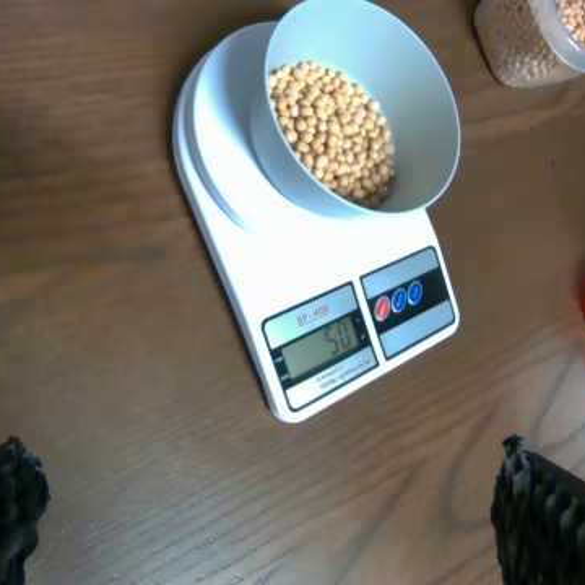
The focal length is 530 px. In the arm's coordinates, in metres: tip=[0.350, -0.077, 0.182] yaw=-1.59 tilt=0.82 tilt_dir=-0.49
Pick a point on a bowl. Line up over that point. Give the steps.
Bowl: at (424, 82)
Going straight down, the gripper lands at: (103, 444)
Error right in the image ≈ 0.148 m
Error up in the image ≈ 0.203 m
Image right, in the arm's axes = (cos(yaw), sin(yaw)) = (cos(-1.59), sin(-1.59)) = (-0.019, -1.000)
Image up, in the arm's axes = (-sin(yaw), cos(yaw)) = (1.000, -0.019)
Move = error right × image right + error up × image up = 0.148 × (-0.019, -1.000) + 0.203 × (1.000, -0.019) = (0.200, -0.152) m
Goal = tip + move = (0.350, -0.077) + (0.200, -0.152) = (0.550, -0.229) m
Distance to move = √(0.200² + (-0.152)²) = 0.251 m
Lined up already (within 0.02 m)? 0.251 ≥ 0.02, so no
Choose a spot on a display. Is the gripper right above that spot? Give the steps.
Display: at (330, 340)
Going straight down, the gripper lands at: (103, 444)
Error right in the image ≈ 0.121 m
Error up in the image ≈ 0.059 m
Image right, in the arm's axes = (cos(yaw), sin(yaw)) = (cos(-1.59), sin(-1.59)) = (-0.019, -1.000)
Image up, in the arm's axes = (-sin(yaw), cos(yaw)) = (1.000, -0.019)
Move = error right × image right + error up × image up = 0.121 × (-0.019, -1.000) + 0.059 × (1.000, -0.019) = (0.057, -0.122) m
Goal = tip + move = (0.350, -0.077) + (0.057, -0.122) = (0.407, -0.199) m
Distance to move = √(0.057² + (-0.122)²) = 0.135 m
Lined up (within 0.02 m)? 0.135 ≥ 0.02, so no
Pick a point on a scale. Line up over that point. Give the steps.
Scale: at (239, 277)
Going straight down, the gripper lands at: (103, 444)
Error right in the image ≈ 0.060 m
Error up in the image ≈ 0.089 m
Image right, in the arm's axes = (cos(yaw), sin(yaw)) = (cos(-1.59), sin(-1.59)) = (-0.019, -1.000)
Image up, in the arm's axes = (-sin(yaw), cos(yaw)) = (1.000, -0.019)
Move = error right × image right + error up × image up = 0.060 × (-0.019, -1.000) + 0.089 × (1.000, -0.019) = (0.088, -0.062) m
Goal = tip + move = (0.350, -0.077) + (0.088, -0.062) = (0.438, -0.139) m
Distance to move = √(0.088² + (-0.062)²) = 0.108 m
Lined up already (within 0.02 m)? 0.108 ≥ 0.02, so no
